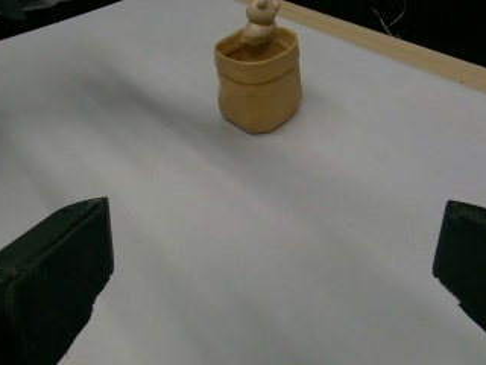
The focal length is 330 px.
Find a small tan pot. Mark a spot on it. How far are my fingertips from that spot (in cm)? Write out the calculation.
Where the fingertips would meet: at (265, 201), depth ≈ 11.2 cm
Small tan pot: at (258, 70), depth ≈ 27.2 cm
Forward = object depth - fingertip depth = 27.2 - 11.2 = 16.0 cm
Right of the fingertips ≈ 0.7 cm
Down from the fingertips ≈ -9.8 cm
Total distance = √(forward² + right² + down²) = √(16.0² + 0.7² + (-9.8)²) = 18.8 cm
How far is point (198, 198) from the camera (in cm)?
27.8
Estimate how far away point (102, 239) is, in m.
0.08
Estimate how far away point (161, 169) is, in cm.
30.3
